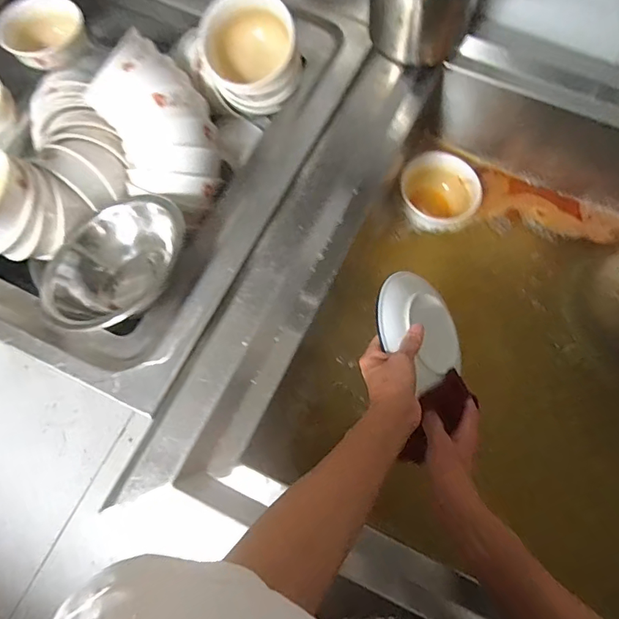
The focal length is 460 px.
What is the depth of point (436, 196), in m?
0.726
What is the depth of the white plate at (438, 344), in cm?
52.7
